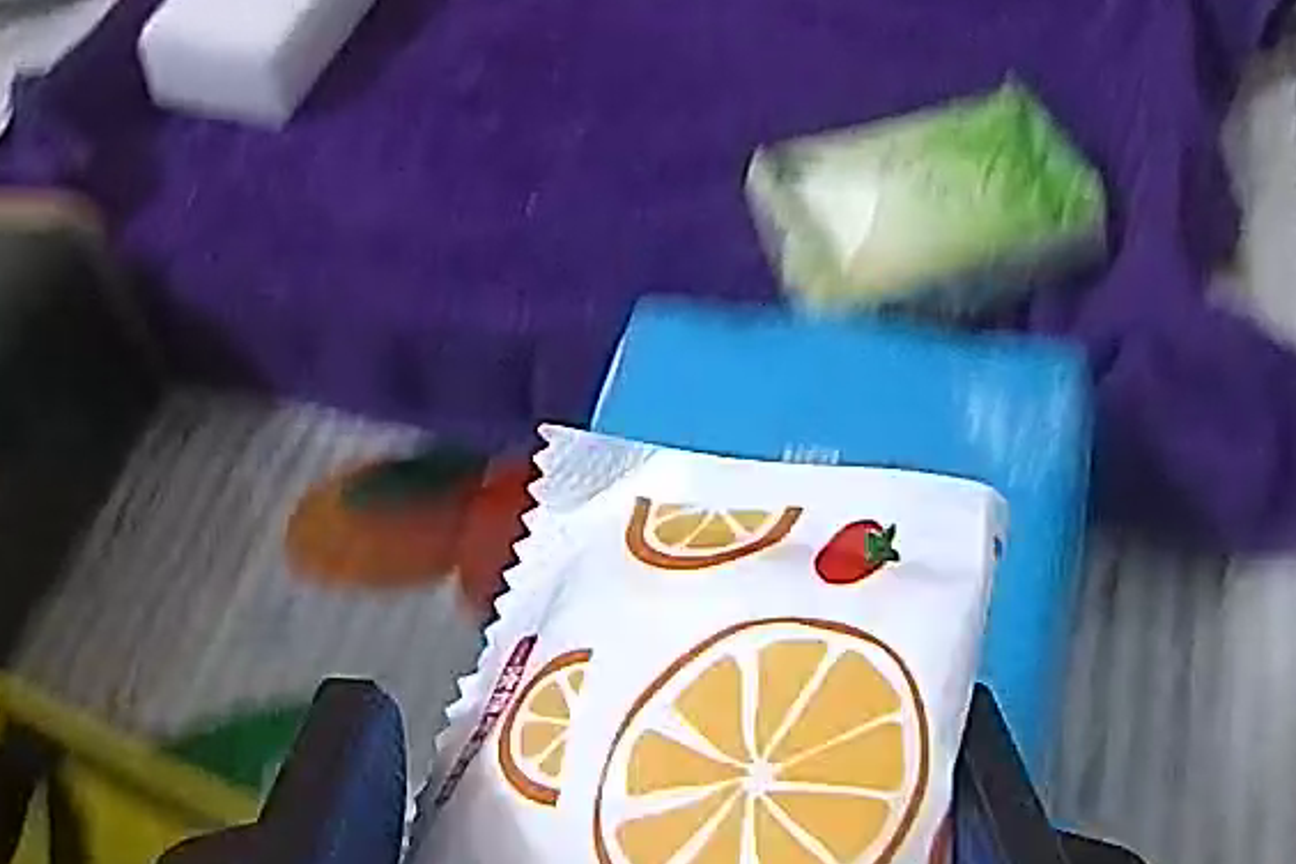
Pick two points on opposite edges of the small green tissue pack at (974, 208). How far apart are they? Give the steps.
True size ≈ 8.0 cm
Opposite edges: (771, 261), (1102, 176)
Apparent size = √((1102 − 771)² + (261 − 176)²) = 342 px
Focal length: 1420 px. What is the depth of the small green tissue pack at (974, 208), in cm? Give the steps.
Distance from the camera = focal length × true size ÷ apparent size = 1420 × 8.0 ÷ 342 = 33.2 cm
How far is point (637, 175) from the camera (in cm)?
38.6
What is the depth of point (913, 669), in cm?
11.1
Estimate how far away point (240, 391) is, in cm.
34.9
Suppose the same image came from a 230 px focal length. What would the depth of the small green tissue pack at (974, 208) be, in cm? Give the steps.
Distance from the camera = focal length × true size ÷ apparent size = 230 × 8.0 ÷ 342 = 5.4 cm
